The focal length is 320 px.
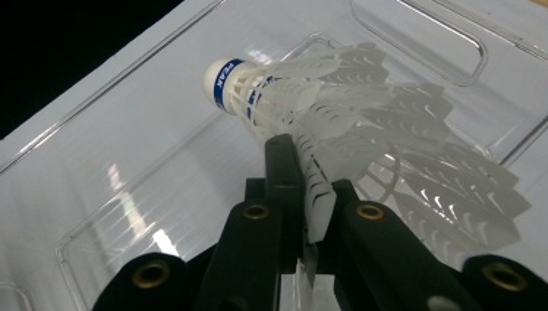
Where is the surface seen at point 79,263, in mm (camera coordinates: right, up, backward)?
(-134, -74, -216)

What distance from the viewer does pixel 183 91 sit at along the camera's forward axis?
257mm

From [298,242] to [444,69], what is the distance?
0.191m

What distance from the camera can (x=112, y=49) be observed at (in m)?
0.316

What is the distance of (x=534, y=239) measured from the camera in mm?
168

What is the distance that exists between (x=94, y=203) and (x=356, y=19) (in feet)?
0.800

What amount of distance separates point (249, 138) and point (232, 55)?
0.081 meters

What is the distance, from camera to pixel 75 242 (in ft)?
0.732

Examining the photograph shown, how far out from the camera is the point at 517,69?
0.206 m

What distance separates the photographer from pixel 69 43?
0.986ft

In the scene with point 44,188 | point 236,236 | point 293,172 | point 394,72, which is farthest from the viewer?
point 44,188

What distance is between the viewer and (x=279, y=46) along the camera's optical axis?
0.255 m

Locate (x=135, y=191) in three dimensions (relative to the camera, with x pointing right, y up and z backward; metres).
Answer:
(-0.100, -0.026, -0.229)

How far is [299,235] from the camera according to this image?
3.29 inches

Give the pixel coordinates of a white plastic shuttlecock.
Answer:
[340, 118]

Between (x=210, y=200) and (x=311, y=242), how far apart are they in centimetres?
14.3

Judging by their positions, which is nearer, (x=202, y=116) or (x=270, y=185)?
(x=270, y=185)
